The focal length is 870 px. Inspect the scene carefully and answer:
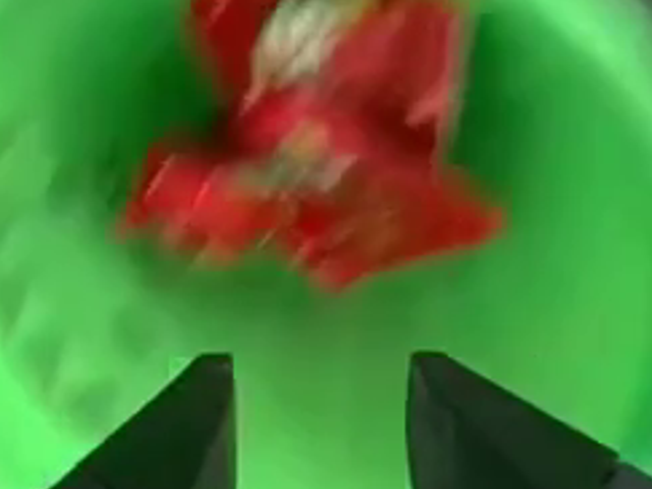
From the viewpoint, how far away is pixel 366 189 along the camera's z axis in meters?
0.229

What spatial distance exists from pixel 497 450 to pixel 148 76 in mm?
177

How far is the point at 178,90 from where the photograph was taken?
0.792ft

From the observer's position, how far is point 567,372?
0.200 meters

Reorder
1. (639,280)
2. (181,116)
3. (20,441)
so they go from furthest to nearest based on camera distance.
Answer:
1. (181,116)
2. (20,441)
3. (639,280)

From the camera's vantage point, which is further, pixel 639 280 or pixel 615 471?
pixel 639 280

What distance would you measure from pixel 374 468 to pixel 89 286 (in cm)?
9.2

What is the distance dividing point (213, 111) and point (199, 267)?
0.171 ft

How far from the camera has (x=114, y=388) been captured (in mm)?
230

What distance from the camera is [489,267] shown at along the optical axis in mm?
237

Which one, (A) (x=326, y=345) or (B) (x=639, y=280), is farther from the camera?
(A) (x=326, y=345)

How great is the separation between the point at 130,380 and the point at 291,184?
0.230 feet

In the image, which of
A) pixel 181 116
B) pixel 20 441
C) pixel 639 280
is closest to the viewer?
pixel 639 280

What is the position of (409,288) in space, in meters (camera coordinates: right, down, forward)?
(0.025, 0.014, 0.269)

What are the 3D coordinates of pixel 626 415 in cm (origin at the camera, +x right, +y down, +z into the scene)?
(6.0, 3.4, 18.0)

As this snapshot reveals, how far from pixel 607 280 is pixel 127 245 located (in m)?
0.138

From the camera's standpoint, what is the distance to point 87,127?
231 mm

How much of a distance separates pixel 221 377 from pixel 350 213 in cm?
14.8

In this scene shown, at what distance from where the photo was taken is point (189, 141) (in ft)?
0.833

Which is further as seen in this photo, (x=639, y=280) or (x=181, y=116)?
(x=181, y=116)

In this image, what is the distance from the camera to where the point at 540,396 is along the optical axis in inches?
8.19

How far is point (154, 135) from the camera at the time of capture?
0.251 metres

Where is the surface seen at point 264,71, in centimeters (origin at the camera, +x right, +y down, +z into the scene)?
(-1.5, -4.1, 20.3)
